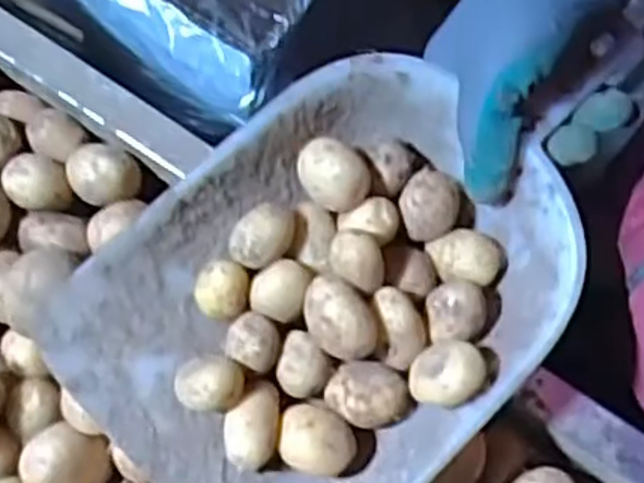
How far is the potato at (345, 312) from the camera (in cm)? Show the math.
Endpoints: (338, 278), (338, 358)
Actual size ≈ 3.9 cm
Apparent size = 358 − 278 = 80 px
Focal length ≈ 900 px
Distance = focal length × actual size / apparent size = 900 × 3.9 / 80 = 43.9 cm
